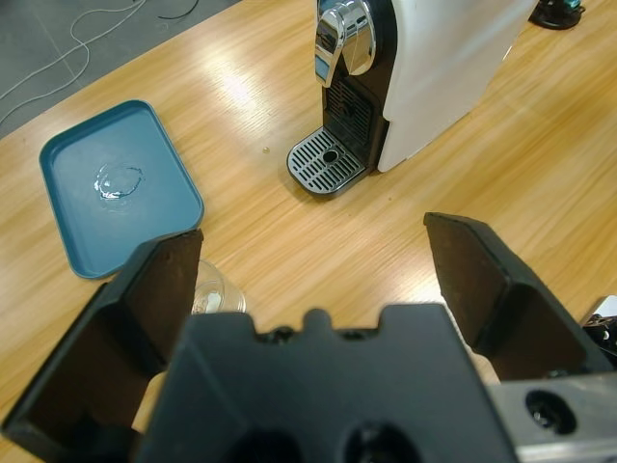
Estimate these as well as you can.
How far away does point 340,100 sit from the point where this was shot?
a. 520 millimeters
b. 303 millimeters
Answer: b
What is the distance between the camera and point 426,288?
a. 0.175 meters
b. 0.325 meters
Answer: b
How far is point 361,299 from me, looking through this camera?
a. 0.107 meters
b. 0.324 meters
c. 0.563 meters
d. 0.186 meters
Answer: b
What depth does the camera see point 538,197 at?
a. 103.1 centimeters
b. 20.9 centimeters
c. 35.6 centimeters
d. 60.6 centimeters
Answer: c
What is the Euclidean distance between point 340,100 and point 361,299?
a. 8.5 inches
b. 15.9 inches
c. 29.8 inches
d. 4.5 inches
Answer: a
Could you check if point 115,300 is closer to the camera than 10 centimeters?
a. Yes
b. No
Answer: a
